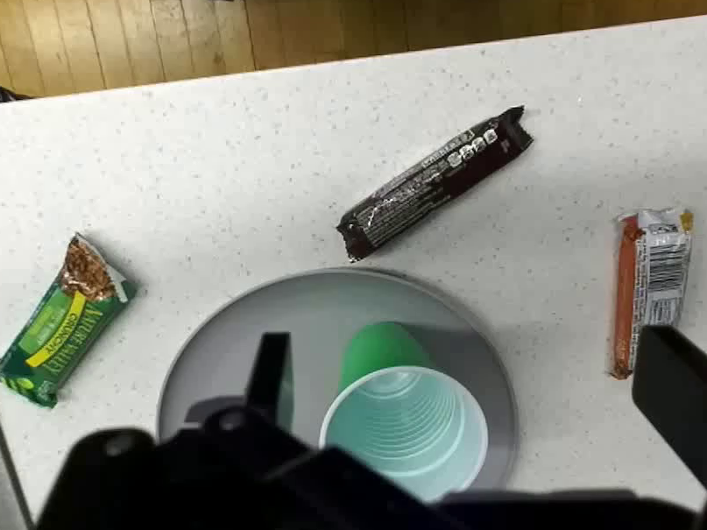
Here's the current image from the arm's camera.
[request] Estimate the width of the dark brown bar @ (434, 185): is it above 3 inches? (yes/no)
[reply] No.
[request] The orange-and-silver bar @ (626, 300) won't move. To reach it, does the dark brown bar @ (434, 185) go up or down in the image?
[reply] down
[request] If the robot picked up the green cup and carried it over to the dark brown bar @ (434, 185), would it move up or down in the image?
[reply] up
[request] Which way, left or right, should the orange-and-silver bar @ (626, 300) be dragged across the image to reach the green granola bar @ (62, 325)?
[reply] left
[request] Which horizontal direction in the frame leads the dark brown bar @ (434, 185) to the orange-and-silver bar @ (626, 300)?
[reply] right
[request] To put the dark brown bar @ (434, 185) at the green granola bar @ (62, 325), which way in the frame must it move? Answer with up or down.
[reply] down
[request] Getting the green cup to the green granola bar @ (62, 325) means moving it which way on screen, right or left?
[reply] left
